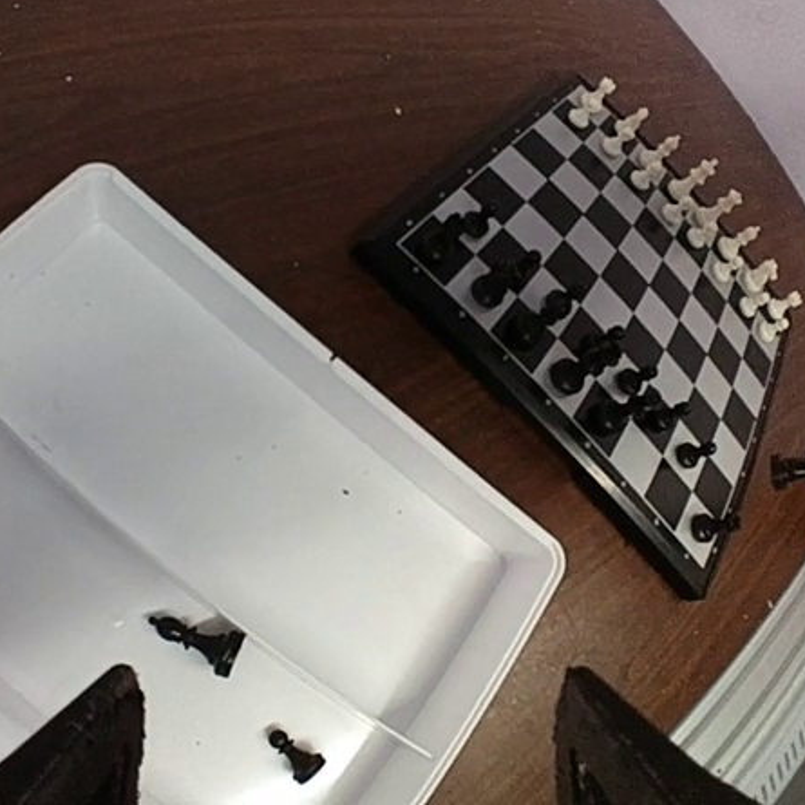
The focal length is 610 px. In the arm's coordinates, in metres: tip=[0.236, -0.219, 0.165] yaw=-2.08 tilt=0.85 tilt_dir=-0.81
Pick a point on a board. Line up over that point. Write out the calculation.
Board: pixel (565, 199)
Going straight down, the gripper lands at: (237, 654)
Offset right in the image ≈ 0.186 m
Offset up in the image ≈ 0.258 m
Image right, in the arm's axes = (cos(yaw), sin(yaw)) = (cos(-2.08), sin(-2.08)) = (-0.487, -0.873)
Image up, in the arm's axes = (-sin(yaw), cos(yaw)) = (0.873, -0.487)
Move = offset right × image right + offset up × image up = 0.186 × (-0.487, -0.873) + 0.258 × (0.873, -0.487) = (0.135, -0.288) m
New position = tip + move = (0.236, -0.219) + (0.135, -0.288) = (0.371, -0.507) m
Length of the move = √(0.135² + (-0.288)²) = 0.318 m
Lined up to begin with (within 0.02 m)? 0.318 ≥ 0.02, so no
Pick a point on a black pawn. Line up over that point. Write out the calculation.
Black pawn: pixel (306, 764)
Going straight down, the gripper lands at: (237, 654)
Offset right in the image ≈ 0.030 m
Offset up in the image ≈ -0.046 m
Image right, in the arm's axes = (cos(yaw), sin(yaw)) = (cos(-2.08), sin(-2.08)) = (-0.487, -0.873)
Image up, in the arm's axes = (-sin(yaw), cos(yaw)) = (0.873, -0.487)
Move = offset right × image right + offset up × image up = 0.030 × (-0.487, -0.873) + (-0.046) × (0.873, -0.487) = (-0.055, -0.004) m
New position = tip + move = (0.236, -0.219) + (-0.055, -0.004) = (0.181, -0.223) m
Length of the move = √((-0.055)² + (-0.004)²) = 0.055 m
Lined up to begin with (within 0.02 m)? 0.055 ≥ 0.02, so no
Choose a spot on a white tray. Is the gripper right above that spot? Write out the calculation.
White tray: pixel (98, 438)
Going straight down, the gripper lands at: (237, 654)
Offset right in the image ≈ -0.060 m
Offset up in the image ≈ 0.082 m
Image right, in the arm's axes = (cos(yaw), sin(yaw)) = (cos(-2.08), sin(-2.08)) = (-0.487, -0.873)
Image up, in the arm's axes = (-sin(yaw), cos(yaw)) = (0.873, -0.487)
Move = offset right × image right + offset up × image up = -0.060 × (-0.487, -0.873) + 0.082 × (0.873, -0.487) = (0.101, 0.012) m
New position = tip + move = (0.236, -0.219) + (0.101, 0.012) = (0.337, -0.207) m
Length of the move = √(0.101² + 0.012²) = 0.102 m
Lined up (within 0.02 m)? 0.102 ≥ 0.02, so no
